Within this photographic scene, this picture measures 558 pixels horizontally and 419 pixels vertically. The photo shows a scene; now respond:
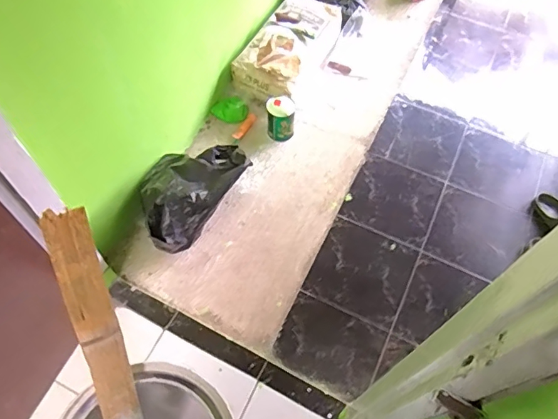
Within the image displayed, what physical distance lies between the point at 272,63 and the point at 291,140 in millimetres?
290

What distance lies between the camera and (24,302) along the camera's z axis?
1001 mm

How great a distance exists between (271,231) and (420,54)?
1.08 m

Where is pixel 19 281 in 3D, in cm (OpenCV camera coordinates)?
(-52.7, 14.7, 97.9)

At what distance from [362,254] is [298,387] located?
48.8cm

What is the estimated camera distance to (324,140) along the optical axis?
5.979 feet

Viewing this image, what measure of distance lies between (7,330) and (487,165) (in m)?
1.64

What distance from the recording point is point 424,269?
5.269 feet

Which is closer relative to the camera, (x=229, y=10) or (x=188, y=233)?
(x=188, y=233)

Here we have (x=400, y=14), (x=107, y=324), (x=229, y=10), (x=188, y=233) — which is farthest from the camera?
(x=400, y=14)

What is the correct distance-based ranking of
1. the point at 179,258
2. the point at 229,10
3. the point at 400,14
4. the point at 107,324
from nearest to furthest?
the point at 107,324 → the point at 179,258 → the point at 229,10 → the point at 400,14

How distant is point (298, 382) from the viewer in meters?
1.36

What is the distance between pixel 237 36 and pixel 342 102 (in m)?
0.49

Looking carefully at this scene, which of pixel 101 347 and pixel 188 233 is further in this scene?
pixel 188 233

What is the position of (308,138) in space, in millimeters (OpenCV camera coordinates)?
(110, -270, 1825)

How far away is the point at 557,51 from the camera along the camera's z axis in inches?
91.13

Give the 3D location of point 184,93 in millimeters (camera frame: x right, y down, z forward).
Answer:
(-341, -418, 1741)

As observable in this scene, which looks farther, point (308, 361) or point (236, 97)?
point (236, 97)

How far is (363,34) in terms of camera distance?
7.367ft

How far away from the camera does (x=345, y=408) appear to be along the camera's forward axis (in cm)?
130.6

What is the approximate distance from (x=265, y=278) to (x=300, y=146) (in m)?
0.55

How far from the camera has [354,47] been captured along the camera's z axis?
2100 millimetres

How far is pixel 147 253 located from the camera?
1.59 m
